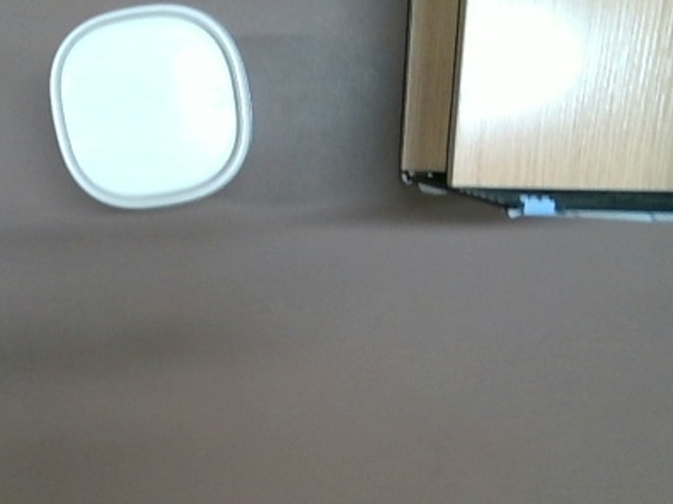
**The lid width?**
13.1 centimetres.

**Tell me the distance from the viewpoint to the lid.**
43.7 centimetres.

